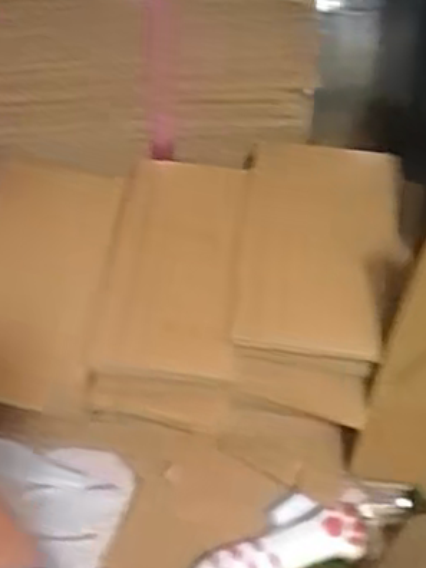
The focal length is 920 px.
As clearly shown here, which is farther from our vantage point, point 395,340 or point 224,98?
point 224,98

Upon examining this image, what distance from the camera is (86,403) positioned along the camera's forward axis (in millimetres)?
524

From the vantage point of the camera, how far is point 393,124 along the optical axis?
65.7 cm

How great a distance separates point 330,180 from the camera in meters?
0.562

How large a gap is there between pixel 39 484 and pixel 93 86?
250 mm

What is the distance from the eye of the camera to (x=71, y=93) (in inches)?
21.17

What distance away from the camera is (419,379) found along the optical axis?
50.6 centimetres

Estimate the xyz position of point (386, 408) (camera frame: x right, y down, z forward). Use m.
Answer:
(0.096, 0.067, 0.528)

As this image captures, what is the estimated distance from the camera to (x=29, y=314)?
52.9cm

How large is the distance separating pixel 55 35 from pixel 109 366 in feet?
0.608

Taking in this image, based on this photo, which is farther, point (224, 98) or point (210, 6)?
point (224, 98)

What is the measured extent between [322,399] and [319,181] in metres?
0.131

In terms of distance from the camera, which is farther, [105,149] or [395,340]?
[105,149]

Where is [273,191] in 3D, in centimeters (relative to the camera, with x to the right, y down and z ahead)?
(3.7, -5.7, 56.4)

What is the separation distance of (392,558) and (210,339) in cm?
16.6

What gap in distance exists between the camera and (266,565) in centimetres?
56.2

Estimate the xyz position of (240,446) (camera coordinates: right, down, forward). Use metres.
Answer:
(0.016, 0.099, 0.589)

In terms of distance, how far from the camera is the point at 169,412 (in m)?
0.536

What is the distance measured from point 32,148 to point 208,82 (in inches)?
4.73

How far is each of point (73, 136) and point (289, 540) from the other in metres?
0.274

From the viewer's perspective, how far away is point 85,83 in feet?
1.746
